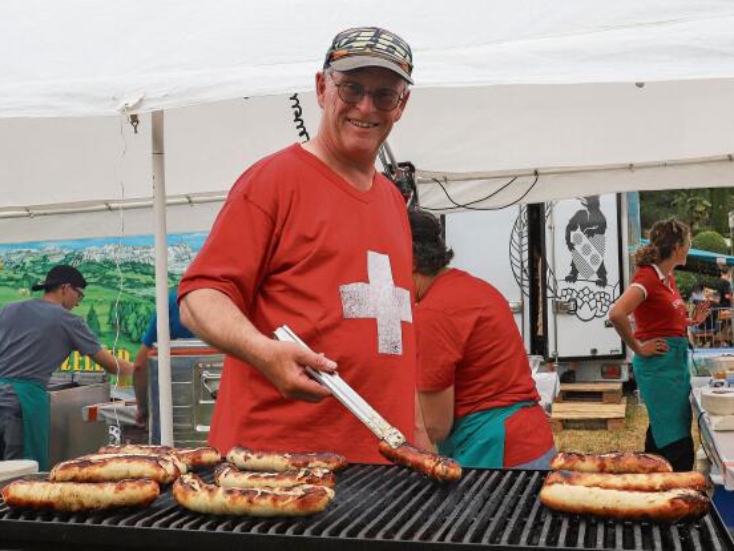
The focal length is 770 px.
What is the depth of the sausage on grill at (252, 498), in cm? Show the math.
Opposite edges: (171, 491), (328, 505)
Physical span ≈ 31.6 cm
Apparent span = sqrt((328 - 171)^2 + (505 - 491)^2) = 158 px
Depth = focal length * physical span / apparent span = 770 * 31.6 / 158 = 154.0 cm
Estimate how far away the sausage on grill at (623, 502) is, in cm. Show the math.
Opposite edges: (538, 499), (708, 506)
Physical span ≈ 33.1 cm
Apparent span = sqrt((708 - 538)^2 + (506 - 499)^2) = 170 px
Depth = focal length * physical span / apparent span = 770 * 33.1 / 170 = 149.9 cm
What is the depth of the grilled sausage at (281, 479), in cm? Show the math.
Opposite edges: (214, 475), (335, 480)
Physical span ≈ 25.8 cm
Apparent span = sqrt((335 - 214)^2 + (480 - 475)^2) = 121 px
Depth = focal length * physical span / apparent span = 770 * 25.8 / 121 = 164.2 cm
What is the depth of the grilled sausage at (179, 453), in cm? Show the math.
Opposite edges: (97, 452), (222, 458)
Physical span ≈ 32.8 cm
Apparent span = sqrt((222 - 97)^2 + (458 - 452)^2) = 125 px
Depth = focal length * physical span / apparent span = 770 * 32.8 / 125 = 202.0 cm
